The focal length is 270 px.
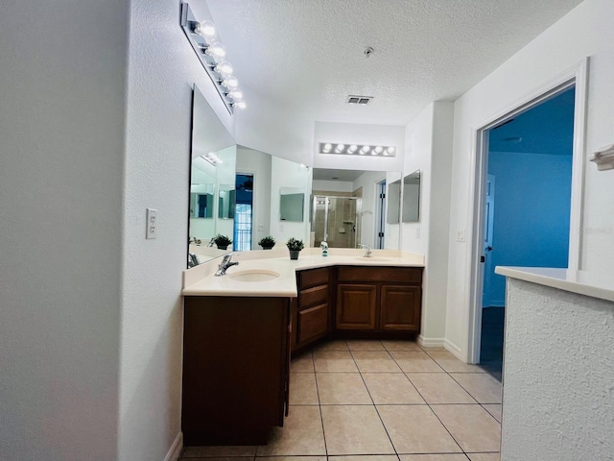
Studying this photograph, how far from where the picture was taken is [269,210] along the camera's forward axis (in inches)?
105

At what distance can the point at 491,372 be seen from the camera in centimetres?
218

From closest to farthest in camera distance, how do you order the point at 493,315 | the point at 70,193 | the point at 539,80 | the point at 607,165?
the point at 607,165 < the point at 70,193 < the point at 539,80 < the point at 493,315

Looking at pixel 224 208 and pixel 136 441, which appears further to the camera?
pixel 224 208

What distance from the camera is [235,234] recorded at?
234cm

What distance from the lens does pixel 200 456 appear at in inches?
51.1

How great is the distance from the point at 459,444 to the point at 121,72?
7.33 feet

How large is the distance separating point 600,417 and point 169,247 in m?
1.40

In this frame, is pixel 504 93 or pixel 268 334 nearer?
pixel 268 334

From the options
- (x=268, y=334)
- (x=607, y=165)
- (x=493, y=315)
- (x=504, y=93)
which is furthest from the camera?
(x=493, y=315)

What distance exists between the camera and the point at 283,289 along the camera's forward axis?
4.56ft

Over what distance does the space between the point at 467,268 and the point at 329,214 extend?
147cm

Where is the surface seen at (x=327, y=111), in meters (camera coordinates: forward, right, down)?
(2.86, 0.22, -1.27)

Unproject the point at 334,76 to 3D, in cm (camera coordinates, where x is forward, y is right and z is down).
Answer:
(218, 22, -126)

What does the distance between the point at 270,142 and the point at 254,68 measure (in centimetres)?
70

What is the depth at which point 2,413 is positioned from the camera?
771 mm

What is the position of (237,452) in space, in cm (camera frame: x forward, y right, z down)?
(133, -35, 110)

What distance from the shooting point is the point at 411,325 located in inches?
105

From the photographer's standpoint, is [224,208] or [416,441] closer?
[416,441]

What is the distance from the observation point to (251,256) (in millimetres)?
2471

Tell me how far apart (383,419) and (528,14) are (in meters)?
2.49

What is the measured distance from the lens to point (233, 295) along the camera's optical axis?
1.34 m

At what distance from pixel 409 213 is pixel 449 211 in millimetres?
476
